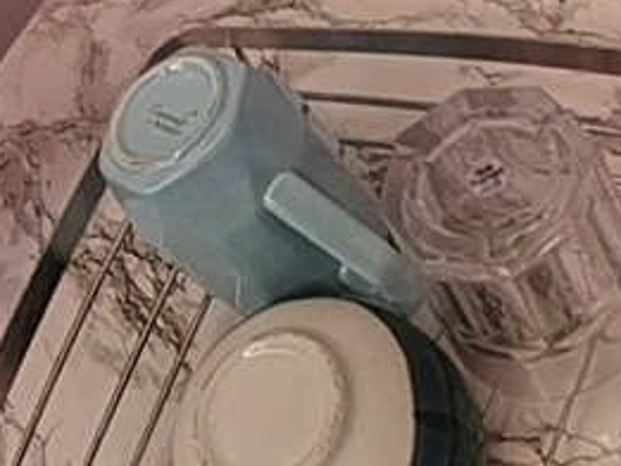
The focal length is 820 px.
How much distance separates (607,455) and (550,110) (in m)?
0.137

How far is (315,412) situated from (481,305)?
2.41 inches

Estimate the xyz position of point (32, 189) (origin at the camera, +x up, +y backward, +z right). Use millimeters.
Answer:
(33, -541, -190)

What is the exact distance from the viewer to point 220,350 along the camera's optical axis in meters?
0.296

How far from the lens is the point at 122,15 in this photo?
1.947 feet

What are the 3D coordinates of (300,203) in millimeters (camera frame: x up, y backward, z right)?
(10, -277, -3)

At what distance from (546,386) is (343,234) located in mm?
88

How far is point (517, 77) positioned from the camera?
15.52 inches

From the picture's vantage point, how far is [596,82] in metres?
0.371

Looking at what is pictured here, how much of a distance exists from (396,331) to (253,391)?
2.02 inches

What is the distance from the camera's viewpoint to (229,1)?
53.7 centimetres

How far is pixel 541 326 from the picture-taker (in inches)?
9.54

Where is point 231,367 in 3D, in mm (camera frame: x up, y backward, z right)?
(-45, -274, -27)

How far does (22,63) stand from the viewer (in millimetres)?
636

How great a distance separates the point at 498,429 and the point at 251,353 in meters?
0.109

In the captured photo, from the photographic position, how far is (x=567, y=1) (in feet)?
1.322

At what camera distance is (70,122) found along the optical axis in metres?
0.557

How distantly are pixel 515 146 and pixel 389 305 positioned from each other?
81 millimetres
